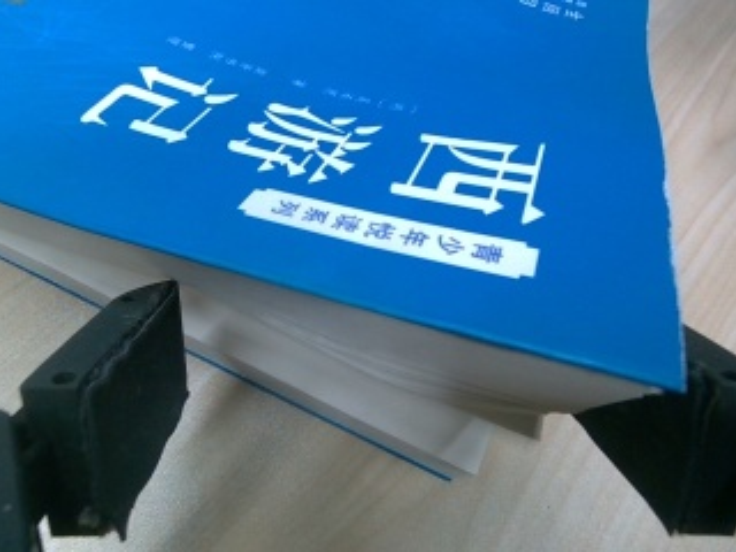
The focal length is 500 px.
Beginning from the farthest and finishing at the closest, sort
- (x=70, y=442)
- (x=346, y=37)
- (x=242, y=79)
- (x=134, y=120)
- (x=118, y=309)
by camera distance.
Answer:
(x=346, y=37), (x=242, y=79), (x=134, y=120), (x=118, y=309), (x=70, y=442)

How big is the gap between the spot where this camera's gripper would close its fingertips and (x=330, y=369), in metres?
0.021

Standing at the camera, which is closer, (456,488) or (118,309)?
(118,309)

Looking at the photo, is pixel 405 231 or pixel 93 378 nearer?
pixel 93 378

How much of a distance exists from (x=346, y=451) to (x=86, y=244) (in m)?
0.082

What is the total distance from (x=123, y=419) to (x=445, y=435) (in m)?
0.090

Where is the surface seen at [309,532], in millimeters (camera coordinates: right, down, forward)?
(-15, 64, 123)

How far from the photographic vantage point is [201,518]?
0.119m

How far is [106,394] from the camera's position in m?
0.063

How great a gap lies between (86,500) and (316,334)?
0.045 metres

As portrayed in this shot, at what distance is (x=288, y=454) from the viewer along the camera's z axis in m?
0.129

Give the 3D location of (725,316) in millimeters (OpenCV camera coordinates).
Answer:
(112, 13, 167)

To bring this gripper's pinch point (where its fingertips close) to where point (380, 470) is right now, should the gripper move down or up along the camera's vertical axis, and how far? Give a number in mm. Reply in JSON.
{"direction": "down", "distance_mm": 43}

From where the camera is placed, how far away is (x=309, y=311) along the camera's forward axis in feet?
0.277

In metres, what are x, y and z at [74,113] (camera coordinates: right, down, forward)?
(-0.066, -0.037, 0.107)

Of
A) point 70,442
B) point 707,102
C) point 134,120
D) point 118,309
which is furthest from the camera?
point 707,102

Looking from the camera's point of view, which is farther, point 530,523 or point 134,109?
point 530,523

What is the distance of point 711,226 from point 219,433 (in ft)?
0.569

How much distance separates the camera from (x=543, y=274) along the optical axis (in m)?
0.079

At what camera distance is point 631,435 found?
0.078 metres

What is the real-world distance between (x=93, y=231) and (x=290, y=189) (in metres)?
0.037

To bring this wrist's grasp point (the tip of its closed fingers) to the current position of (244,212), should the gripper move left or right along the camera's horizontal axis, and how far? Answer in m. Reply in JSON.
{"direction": "left", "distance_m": 0.021}

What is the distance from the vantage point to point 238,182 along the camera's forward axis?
94 mm

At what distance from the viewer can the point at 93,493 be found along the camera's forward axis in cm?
6.0

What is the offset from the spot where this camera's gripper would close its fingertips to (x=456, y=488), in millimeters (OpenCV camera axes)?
(24, 48, 19)

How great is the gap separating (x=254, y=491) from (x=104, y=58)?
0.120 meters

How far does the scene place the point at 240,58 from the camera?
0.136m
